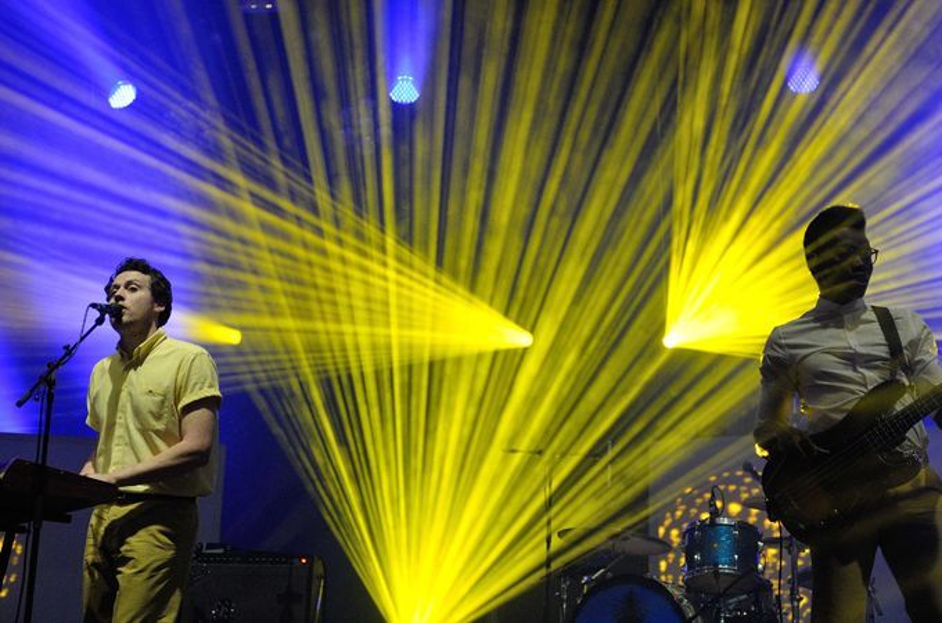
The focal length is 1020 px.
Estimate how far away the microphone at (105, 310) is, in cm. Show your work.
Edge pixels: (88, 306), (122, 310)
Actual span parallel to the image plane ≈ 11.2 cm
Apparent span = √((122 - 88)² + (310 - 306)²) = 34 px
Distance = focal length × actual span / apparent span = 1020 × 11.2 / 34 = 336.0 cm
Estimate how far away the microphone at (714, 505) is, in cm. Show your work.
Edge pixels: (713, 487), (716, 519)
Actual span parallel to the image plane ≈ 19.5 cm
Apparent span = √((716 - 713)² + (519 - 487)²) = 32 px
Distance = focal length × actual span / apparent span = 1020 × 19.5 / 32 = 621.6 cm
